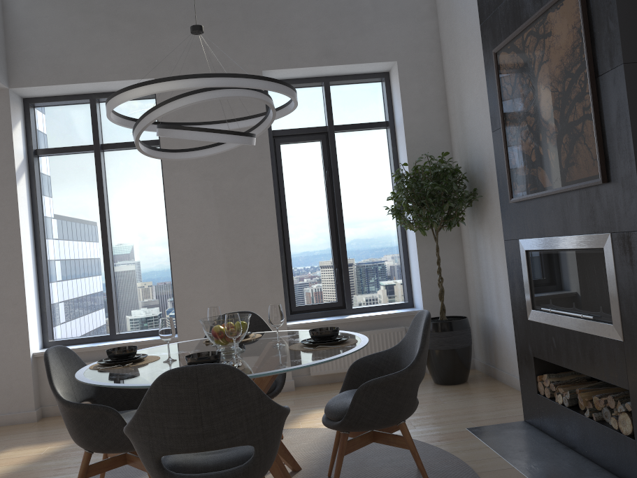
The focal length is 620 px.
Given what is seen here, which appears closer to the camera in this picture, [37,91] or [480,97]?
[480,97]

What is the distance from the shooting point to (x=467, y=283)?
5.94 meters

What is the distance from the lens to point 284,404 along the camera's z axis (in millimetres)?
5244

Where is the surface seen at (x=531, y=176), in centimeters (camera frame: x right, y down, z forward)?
(125, -37, 366)

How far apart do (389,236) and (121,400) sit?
3.53 m

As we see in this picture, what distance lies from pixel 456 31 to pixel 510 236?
7.75 ft

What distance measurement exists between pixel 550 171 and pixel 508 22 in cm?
102

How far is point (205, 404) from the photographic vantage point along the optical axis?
223 centimetres

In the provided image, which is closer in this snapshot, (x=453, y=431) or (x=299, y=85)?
(x=453, y=431)

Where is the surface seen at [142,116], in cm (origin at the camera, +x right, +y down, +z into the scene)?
(-86, -60, 301)

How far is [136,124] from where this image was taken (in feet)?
10.0

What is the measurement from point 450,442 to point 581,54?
7.74 ft

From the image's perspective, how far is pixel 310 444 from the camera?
4075mm

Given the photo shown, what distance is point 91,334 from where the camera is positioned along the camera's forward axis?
6.02 metres

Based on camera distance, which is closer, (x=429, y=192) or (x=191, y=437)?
(x=191, y=437)

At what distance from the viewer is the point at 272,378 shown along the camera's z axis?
3059 millimetres

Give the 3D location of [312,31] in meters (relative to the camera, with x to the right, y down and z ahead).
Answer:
(-0.05, -1.98, 5.87)

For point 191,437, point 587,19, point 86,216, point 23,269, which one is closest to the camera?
point 191,437

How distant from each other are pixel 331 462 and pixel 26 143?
4.34m

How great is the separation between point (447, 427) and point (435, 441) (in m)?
0.28

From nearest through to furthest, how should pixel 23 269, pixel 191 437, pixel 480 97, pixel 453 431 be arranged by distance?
1. pixel 191 437
2. pixel 453 431
3. pixel 480 97
4. pixel 23 269

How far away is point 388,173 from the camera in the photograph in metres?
6.38

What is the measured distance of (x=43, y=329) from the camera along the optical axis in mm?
5857
